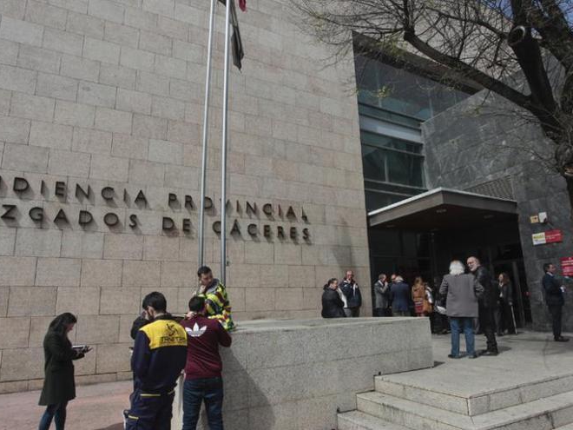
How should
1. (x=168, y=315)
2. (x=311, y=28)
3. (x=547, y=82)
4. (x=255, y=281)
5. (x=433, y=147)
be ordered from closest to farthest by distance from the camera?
(x=168, y=315) < (x=547, y=82) < (x=255, y=281) < (x=311, y=28) < (x=433, y=147)

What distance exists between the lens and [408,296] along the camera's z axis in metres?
11.9

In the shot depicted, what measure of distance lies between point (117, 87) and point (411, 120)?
458 inches

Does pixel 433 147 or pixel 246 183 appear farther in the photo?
pixel 433 147

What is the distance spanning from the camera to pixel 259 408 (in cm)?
515

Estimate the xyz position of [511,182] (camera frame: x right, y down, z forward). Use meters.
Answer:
(7.81, -1.11, 13.93)

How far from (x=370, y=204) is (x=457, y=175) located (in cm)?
419

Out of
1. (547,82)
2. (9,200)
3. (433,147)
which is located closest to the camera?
(547,82)

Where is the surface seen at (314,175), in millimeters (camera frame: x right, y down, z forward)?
(872, -1192, 12499)

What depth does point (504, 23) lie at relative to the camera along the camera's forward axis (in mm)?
7602

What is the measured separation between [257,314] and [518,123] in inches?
434

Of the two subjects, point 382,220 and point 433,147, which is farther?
point 433,147

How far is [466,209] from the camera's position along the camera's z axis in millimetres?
12956

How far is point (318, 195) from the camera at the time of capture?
40.6 ft

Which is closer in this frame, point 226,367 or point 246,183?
point 226,367

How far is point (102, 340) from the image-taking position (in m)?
8.95

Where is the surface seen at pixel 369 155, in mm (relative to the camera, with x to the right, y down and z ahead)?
(3063, -2173, 15009)

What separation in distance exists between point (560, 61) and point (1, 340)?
1157 cm

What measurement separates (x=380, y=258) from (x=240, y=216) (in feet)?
20.6

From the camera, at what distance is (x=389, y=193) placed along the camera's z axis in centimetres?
1517

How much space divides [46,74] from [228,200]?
5.02 meters

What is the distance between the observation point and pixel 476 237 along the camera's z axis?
15708 millimetres

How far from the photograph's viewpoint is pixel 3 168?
8.78 m
